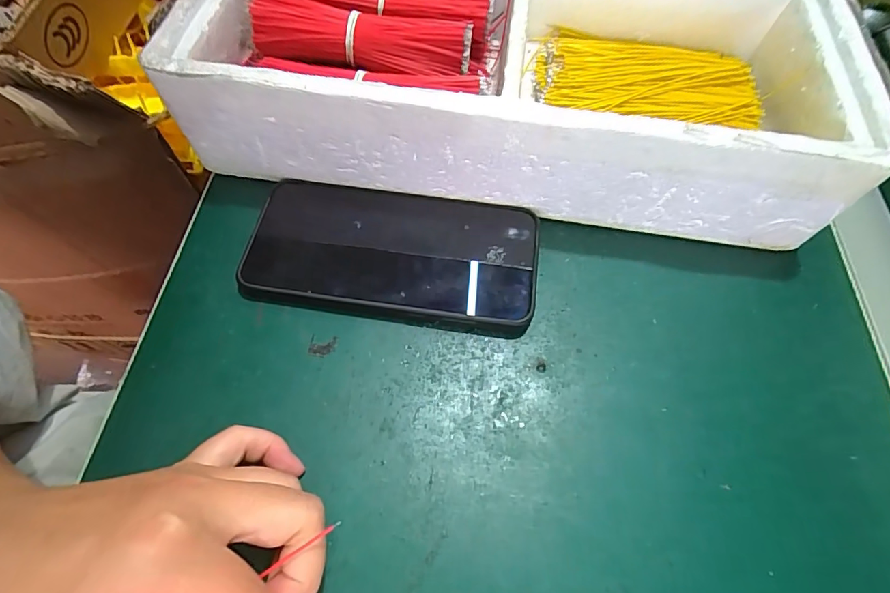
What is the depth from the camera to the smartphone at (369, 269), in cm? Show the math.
Edges: (252, 235), (535, 277)
Real size parallel to the image plane ≈ 16.9 cm
Apparent size = √((535 − 252)² + (277 − 235)²) = 286 px
Focal length ≈ 470 px
Distance from the camera = focal length × real size / apparent size = 470 × 16.9 / 286 = 27.8 cm
